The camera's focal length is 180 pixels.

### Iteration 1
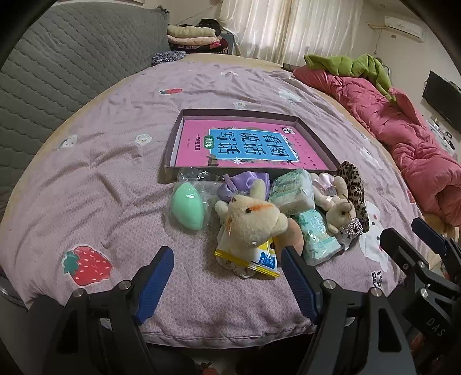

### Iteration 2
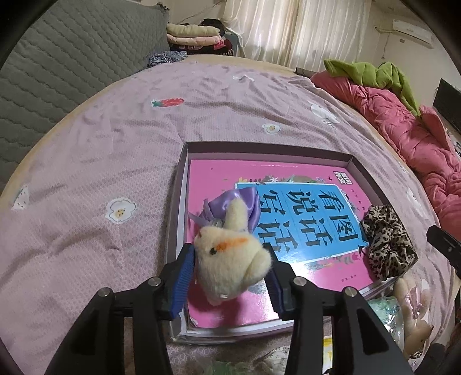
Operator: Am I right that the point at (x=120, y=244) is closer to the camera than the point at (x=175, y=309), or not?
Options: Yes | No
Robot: No
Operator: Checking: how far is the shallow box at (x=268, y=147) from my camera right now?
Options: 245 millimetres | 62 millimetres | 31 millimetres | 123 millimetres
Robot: 245 millimetres
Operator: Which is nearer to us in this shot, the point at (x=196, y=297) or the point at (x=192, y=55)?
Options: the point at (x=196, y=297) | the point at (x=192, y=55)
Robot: the point at (x=196, y=297)
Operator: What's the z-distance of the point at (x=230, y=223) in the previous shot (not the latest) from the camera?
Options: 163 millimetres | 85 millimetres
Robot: 163 millimetres
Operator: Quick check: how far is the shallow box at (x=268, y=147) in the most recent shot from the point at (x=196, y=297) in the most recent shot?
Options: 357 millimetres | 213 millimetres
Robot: 213 millimetres
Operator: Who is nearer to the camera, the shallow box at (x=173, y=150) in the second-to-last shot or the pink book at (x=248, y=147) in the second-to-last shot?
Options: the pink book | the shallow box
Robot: the shallow box
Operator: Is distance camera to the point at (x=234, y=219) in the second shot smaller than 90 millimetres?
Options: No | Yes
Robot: No
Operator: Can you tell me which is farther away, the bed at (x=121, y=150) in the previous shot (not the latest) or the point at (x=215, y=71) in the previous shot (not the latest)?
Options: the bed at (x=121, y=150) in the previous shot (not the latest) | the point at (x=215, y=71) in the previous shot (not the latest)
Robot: the point at (x=215, y=71) in the previous shot (not the latest)
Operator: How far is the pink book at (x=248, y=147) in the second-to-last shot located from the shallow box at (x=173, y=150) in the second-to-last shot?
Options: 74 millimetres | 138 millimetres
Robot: 138 millimetres
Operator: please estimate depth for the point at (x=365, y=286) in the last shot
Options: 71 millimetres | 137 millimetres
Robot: 137 millimetres
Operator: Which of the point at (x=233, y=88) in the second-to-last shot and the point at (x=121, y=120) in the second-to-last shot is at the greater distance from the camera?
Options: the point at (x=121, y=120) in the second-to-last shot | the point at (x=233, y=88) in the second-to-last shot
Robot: the point at (x=233, y=88) in the second-to-last shot
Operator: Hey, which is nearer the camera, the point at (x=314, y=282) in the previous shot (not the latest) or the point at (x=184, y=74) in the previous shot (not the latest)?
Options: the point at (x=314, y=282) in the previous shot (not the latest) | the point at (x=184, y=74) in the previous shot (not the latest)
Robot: the point at (x=314, y=282) in the previous shot (not the latest)
